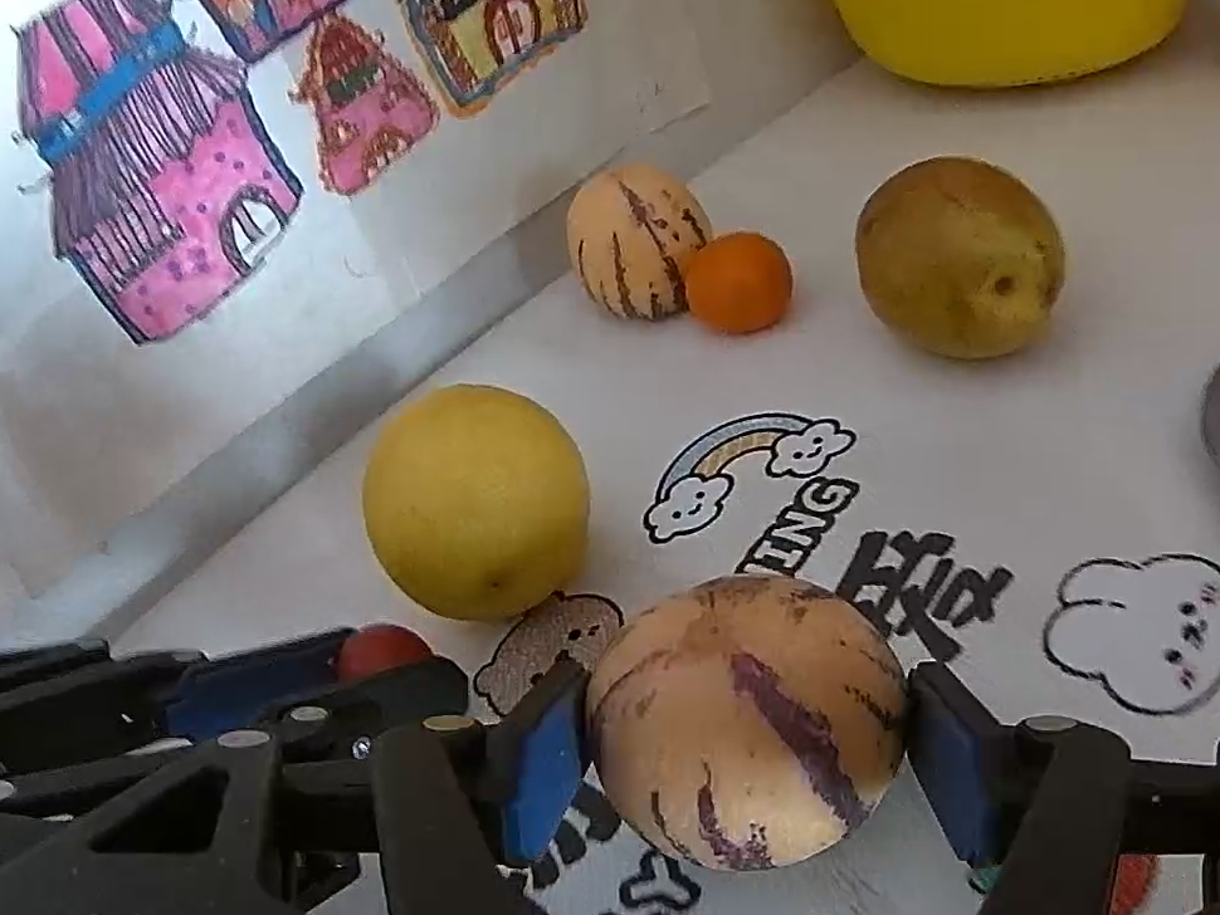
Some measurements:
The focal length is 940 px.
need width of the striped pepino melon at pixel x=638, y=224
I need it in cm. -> Something like 4.4 centimetres.
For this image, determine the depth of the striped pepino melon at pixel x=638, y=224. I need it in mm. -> 295 millimetres from the camera.
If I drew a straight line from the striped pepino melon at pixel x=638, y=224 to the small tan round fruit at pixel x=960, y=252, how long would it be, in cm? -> Roughly 11.6 centimetres in a straight line.
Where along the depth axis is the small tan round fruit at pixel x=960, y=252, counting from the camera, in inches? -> The small tan round fruit at pixel x=960, y=252 sits about 8.8 inches away.
